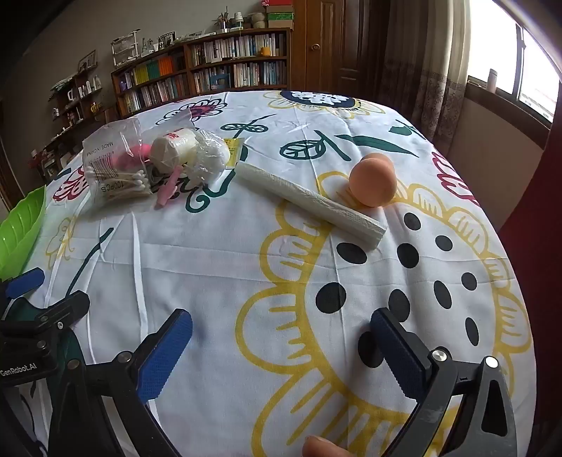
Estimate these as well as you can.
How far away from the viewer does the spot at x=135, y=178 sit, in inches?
I'd estimate 6.2 in.
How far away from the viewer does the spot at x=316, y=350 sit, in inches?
I'd estimate 3.9 in.
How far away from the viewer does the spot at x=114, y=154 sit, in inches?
I'd estimate 5.4 in.
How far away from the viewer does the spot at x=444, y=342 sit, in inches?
I'd estimate 3.6 in.
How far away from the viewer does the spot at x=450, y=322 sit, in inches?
I'd estimate 3.9 in.
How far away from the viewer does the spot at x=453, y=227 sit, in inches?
I'd estimate 5.9 in.
